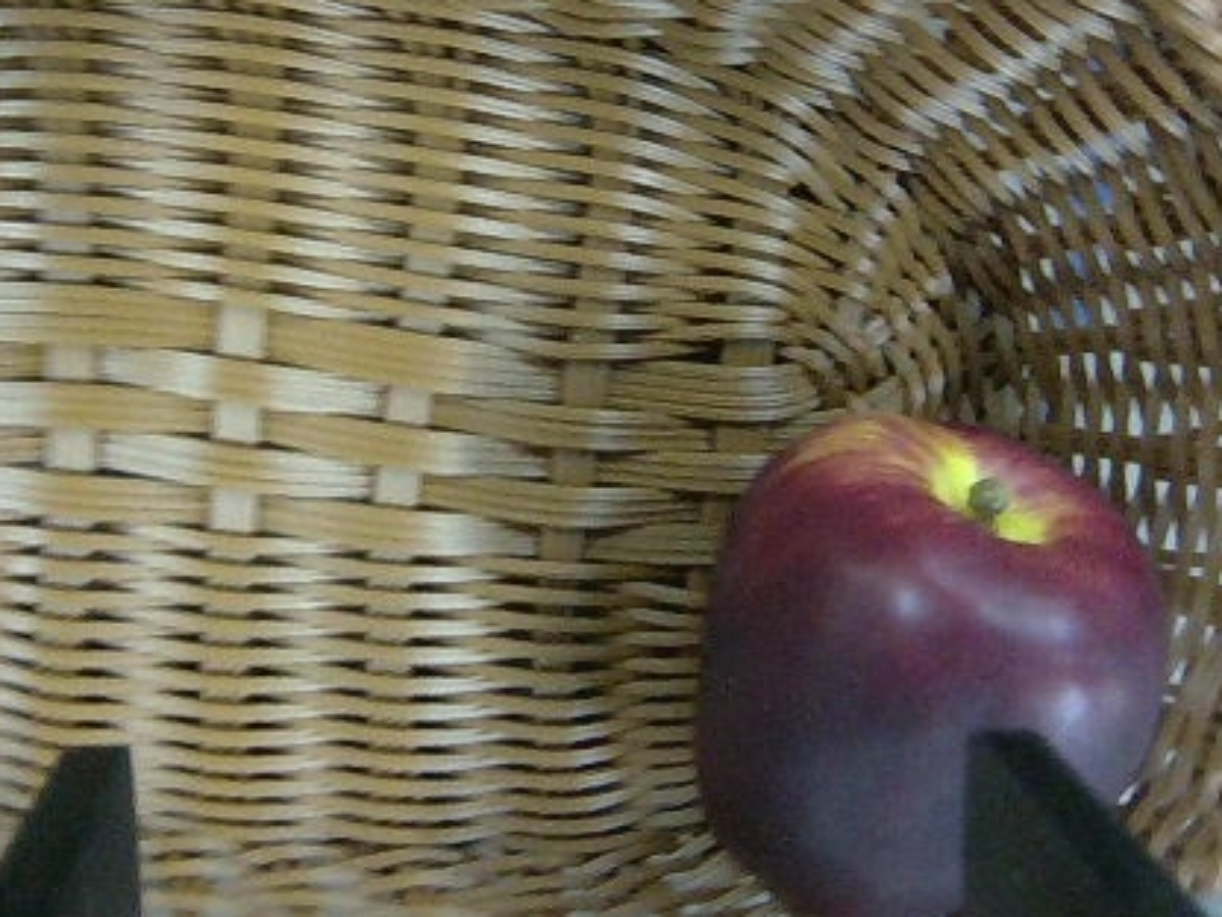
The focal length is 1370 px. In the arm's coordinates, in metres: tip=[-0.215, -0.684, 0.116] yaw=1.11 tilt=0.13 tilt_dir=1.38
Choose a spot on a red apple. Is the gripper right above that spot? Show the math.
Red apple: pixel (926, 586)
Going straight down, the gripper lands at: (434, 532)
Gap right in the image ≈ 0.068 m
Gap up in the image ≈ 0.005 m (measured in the arm's xy plane; from this camera angle, the point appears below the landing spot)
Image right, in the arm's axes = (cos(yaw), sin(yaw)) = (cos(1.11), sin(1.11)) = (0.445, 0.896)
Image up, in the arm's axes = (-sin(yaw), cos(yaw)) = (-0.896, 0.445)
Move = gap right × image right + gap up × image up = 0.068 × (0.445, 0.896) + 0.005 × (-0.896, 0.445) = (0.026, 0.063) m
Target = tip + move = (-0.215, -0.684) + (0.026, 0.063) = (-0.189, -0.621) m
Length of the move = √(0.026² + 0.063²) = 0.068 m
Lined up (within 0.02 m)? 0.068 ≥ 0.02, so no
